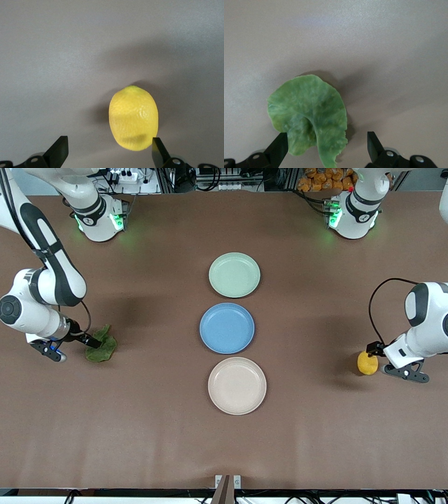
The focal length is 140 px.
To center on the lemon at (133, 118), the arm must translate right.
